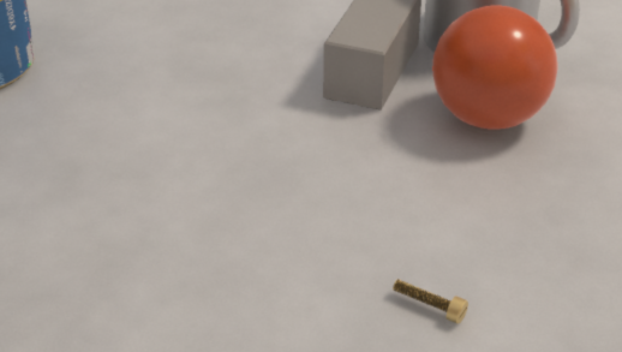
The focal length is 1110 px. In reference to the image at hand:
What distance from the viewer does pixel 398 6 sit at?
647mm

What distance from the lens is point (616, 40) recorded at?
0.692 metres

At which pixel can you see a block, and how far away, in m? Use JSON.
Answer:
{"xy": [371, 45], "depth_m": 0.613}

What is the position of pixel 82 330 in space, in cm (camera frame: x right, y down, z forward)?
(-10.2, 6.9, 49.5)

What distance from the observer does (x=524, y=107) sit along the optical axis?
1.915ft

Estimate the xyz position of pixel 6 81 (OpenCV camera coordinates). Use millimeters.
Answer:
(-177, -55, 642)

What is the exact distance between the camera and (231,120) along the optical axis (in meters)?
0.623

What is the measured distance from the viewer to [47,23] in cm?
70.7

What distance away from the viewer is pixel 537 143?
1.990ft

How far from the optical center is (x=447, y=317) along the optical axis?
1.628 ft

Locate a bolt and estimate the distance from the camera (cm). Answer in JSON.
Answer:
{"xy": [428, 298], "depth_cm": 50.2}

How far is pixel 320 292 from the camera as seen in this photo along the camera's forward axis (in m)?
0.515
